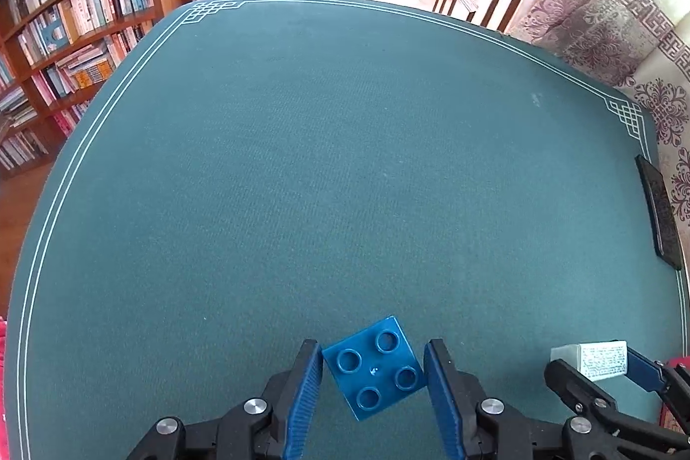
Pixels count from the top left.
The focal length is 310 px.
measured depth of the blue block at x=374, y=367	111 millimetres
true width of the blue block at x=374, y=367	31 millimetres
